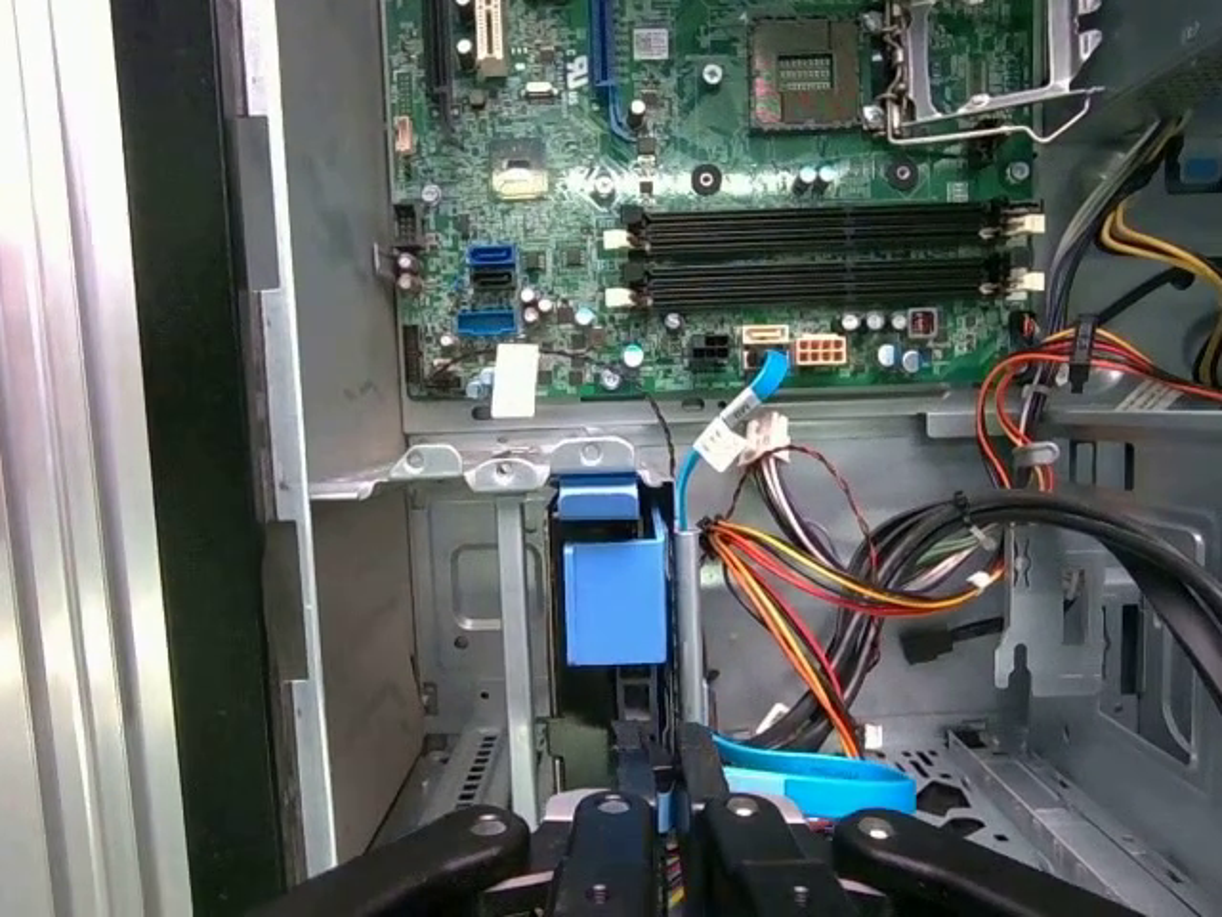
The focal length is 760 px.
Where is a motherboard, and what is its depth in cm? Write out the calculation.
Position in the image: (659, 191)
Opposite edges: (394, 199), (1030, 199)
Size in pixels = 1030 − 394 = 636 px
Physical size ≈ 24.2 cm
Depth = focal length × physical size ÷ size in pixels = 760 × 24.2 ÷ 636 = 28.9 cm
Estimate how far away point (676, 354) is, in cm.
29.2
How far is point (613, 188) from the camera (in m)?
0.29
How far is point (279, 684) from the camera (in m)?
0.15
